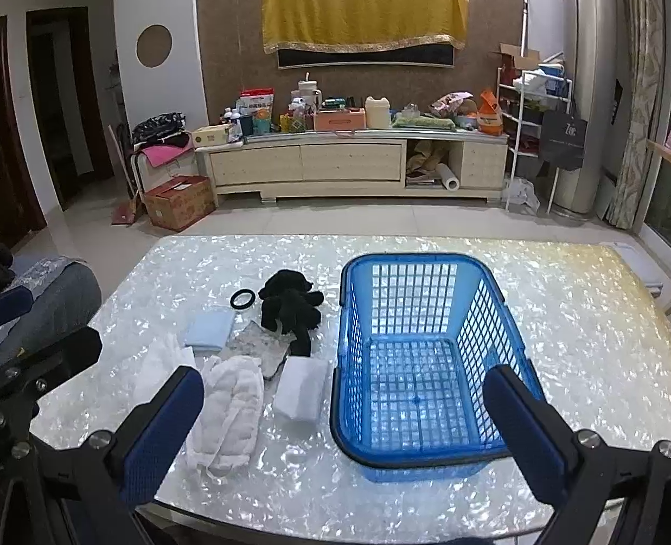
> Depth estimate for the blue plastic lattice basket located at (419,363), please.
436 millimeters
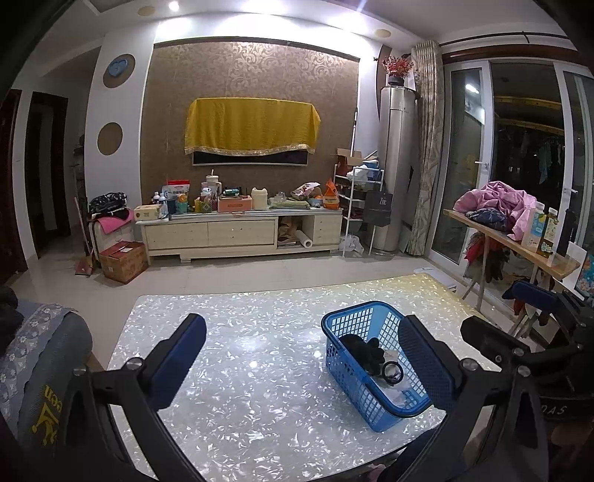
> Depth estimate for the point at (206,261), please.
1795 millimeters
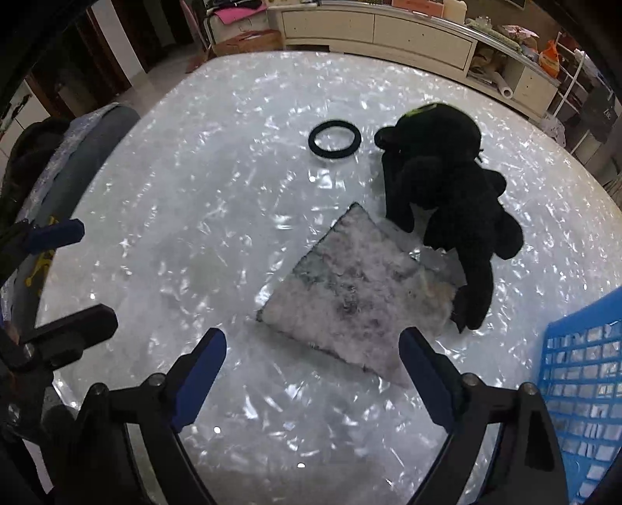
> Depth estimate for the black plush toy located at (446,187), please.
123 millimeters
